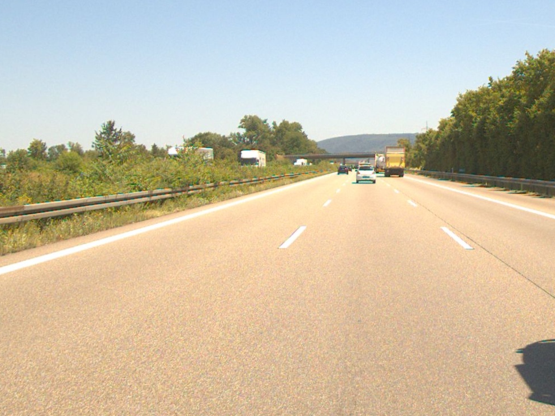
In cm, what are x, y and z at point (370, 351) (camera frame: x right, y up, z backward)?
(76, -113, -752)

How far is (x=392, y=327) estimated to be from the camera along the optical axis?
8.74 metres

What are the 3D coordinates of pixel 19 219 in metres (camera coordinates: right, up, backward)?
(-4.87, -0.19, -18.12)

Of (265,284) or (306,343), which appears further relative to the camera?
(265,284)

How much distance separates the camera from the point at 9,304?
413 inches

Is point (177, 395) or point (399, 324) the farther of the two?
point (399, 324)

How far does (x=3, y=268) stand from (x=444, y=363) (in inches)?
339

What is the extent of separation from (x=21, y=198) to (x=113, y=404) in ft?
50.1

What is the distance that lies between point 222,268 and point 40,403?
25.2 ft

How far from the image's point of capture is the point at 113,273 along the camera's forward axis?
43.5ft

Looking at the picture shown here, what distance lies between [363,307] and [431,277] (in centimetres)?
273

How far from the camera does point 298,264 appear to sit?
14.3 m

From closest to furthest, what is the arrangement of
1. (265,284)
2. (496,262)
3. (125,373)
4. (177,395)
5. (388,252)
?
(177,395) < (125,373) < (265,284) < (496,262) < (388,252)

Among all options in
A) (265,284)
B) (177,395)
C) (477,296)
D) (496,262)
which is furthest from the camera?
(496,262)

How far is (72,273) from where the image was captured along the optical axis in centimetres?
1315

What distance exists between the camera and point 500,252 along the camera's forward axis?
15.9 meters

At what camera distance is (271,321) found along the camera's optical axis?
356 inches

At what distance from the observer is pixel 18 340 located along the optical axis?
8363 millimetres

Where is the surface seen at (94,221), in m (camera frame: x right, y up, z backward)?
(-4.09, -0.28, -21.28)

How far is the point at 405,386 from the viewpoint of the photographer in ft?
20.6

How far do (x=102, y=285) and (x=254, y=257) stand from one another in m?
3.88

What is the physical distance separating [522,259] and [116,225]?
37.4 ft

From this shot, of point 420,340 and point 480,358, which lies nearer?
point 480,358
